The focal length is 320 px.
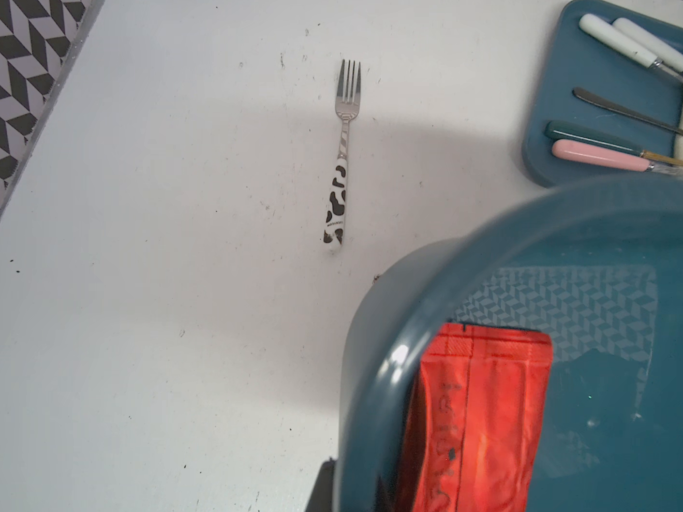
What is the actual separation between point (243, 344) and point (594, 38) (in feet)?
1.614

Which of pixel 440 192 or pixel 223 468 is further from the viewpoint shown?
pixel 440 192

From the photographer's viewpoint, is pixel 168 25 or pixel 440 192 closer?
pixel 440 192

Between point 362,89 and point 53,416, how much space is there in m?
0.400

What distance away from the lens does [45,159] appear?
319 millimetres

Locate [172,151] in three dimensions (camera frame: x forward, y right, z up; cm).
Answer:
(32.3, -16.8, 9.7)

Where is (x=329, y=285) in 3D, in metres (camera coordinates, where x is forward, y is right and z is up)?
(0.286, -0.010, -0.026)

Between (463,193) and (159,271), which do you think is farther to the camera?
(463,193)

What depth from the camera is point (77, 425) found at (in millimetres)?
241

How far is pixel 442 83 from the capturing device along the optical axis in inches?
14.46

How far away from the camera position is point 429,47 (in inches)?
15.10

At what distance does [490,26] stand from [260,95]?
27.3cm

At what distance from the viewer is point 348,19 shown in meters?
0.390

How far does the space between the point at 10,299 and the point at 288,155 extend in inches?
10.95

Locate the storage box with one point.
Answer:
(644, 376)

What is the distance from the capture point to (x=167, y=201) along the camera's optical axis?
30.6cm

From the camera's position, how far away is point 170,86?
0.349 m

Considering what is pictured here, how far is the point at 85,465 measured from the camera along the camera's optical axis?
233mm
